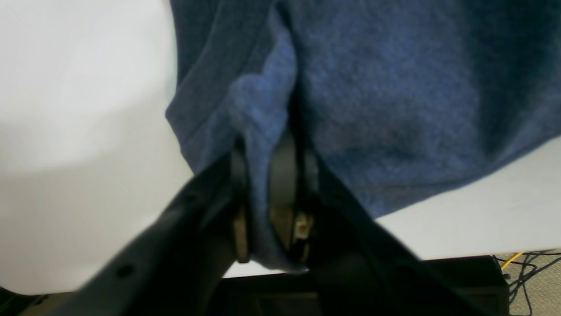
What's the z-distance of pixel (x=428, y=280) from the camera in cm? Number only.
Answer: 6.1
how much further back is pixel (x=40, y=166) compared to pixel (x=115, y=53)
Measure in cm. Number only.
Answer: 4.9
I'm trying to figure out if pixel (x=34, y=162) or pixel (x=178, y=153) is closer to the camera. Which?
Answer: pixel (x=178, y=153)
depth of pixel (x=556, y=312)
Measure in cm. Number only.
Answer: 92.3
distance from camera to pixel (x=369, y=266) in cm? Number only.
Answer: 6.5
